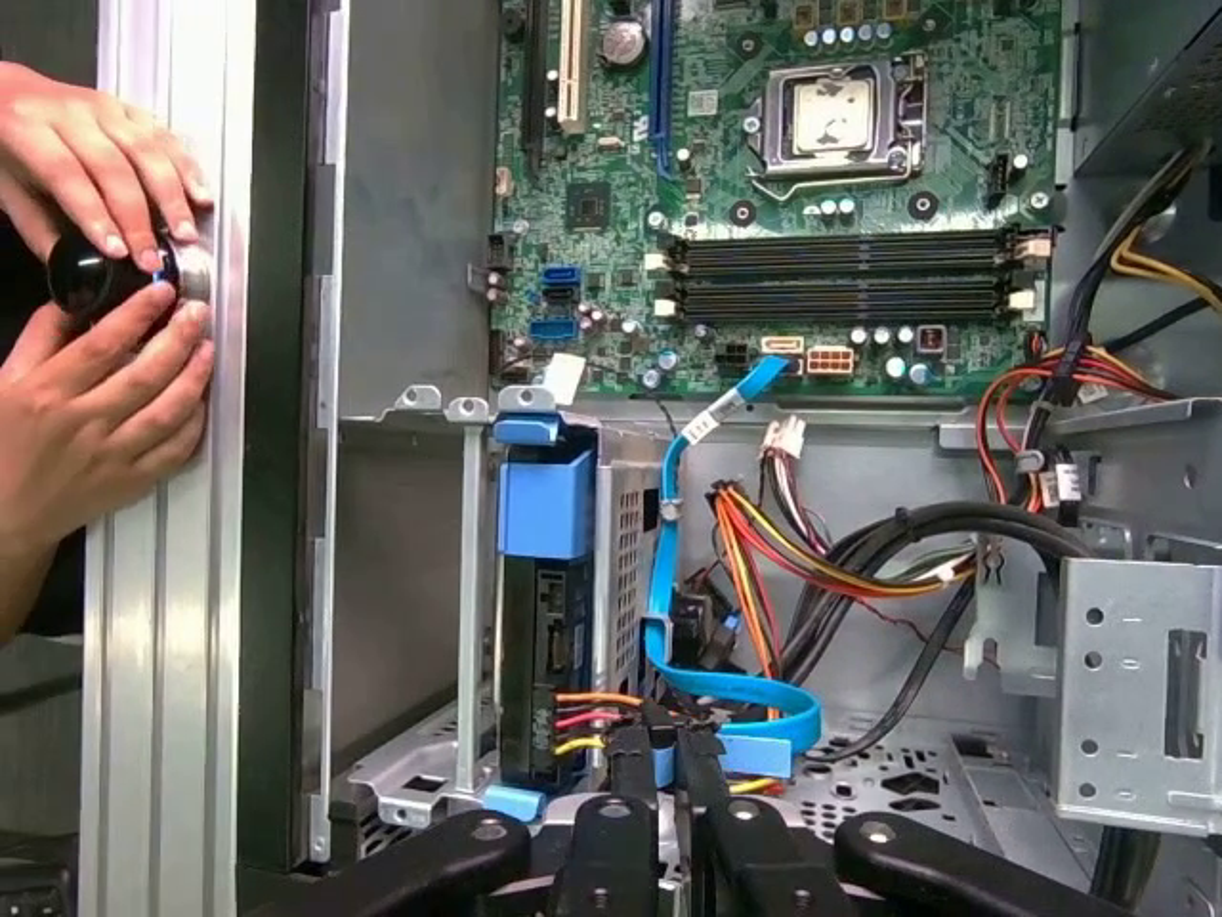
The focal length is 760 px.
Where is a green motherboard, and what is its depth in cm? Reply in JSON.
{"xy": [812, 182], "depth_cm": 32.8}
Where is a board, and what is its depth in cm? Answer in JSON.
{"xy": [990, 52], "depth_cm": 31.0}
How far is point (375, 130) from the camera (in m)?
0.281
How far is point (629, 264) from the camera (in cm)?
35.2
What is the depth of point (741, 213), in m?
0.336
